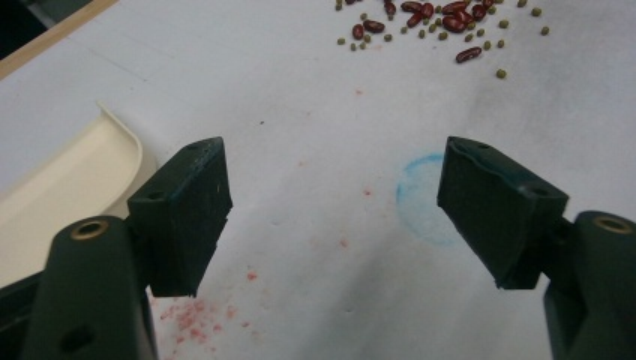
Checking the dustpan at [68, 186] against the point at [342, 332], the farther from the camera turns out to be the dustpan at [68, 186].
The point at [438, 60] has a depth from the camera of 8.0 in.
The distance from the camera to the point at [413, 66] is 8.1 in.
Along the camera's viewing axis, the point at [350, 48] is 8.9 in out.
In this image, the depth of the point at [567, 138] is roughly 6.2 in.
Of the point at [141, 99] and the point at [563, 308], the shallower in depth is the point at [563, 308].
